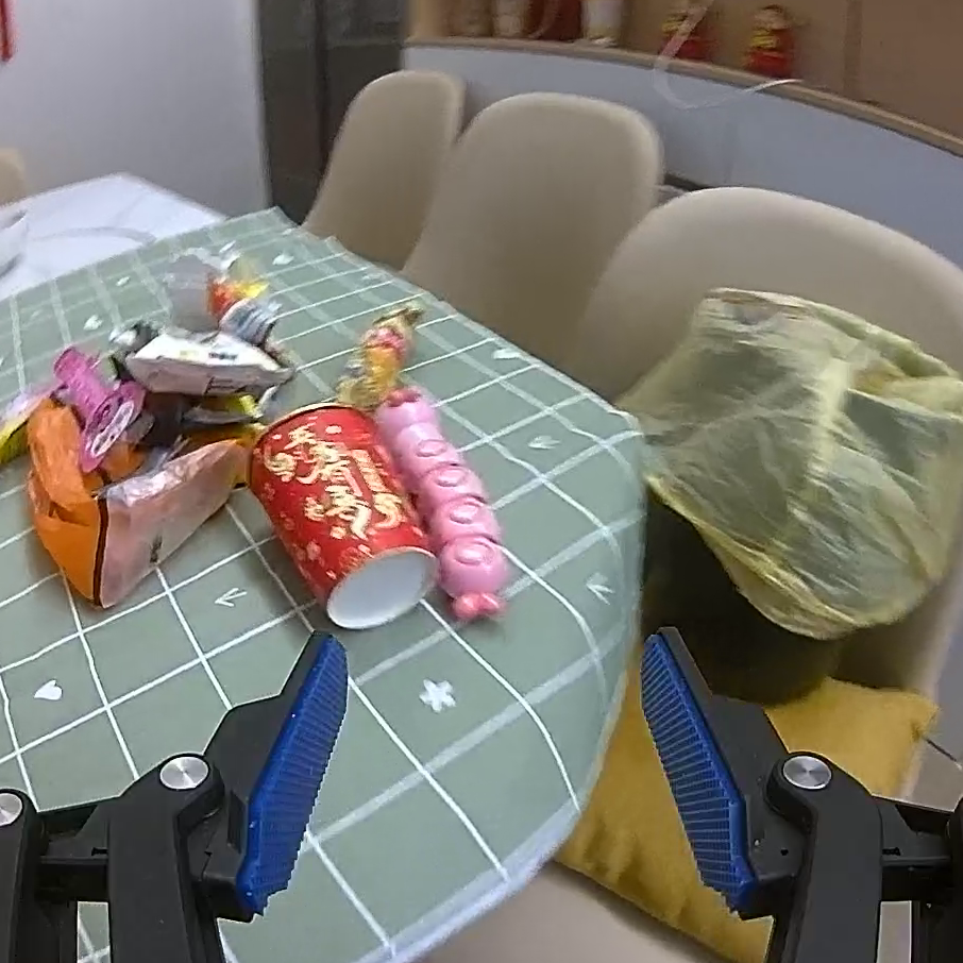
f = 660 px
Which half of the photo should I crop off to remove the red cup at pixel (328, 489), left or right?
left
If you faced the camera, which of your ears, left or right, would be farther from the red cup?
left
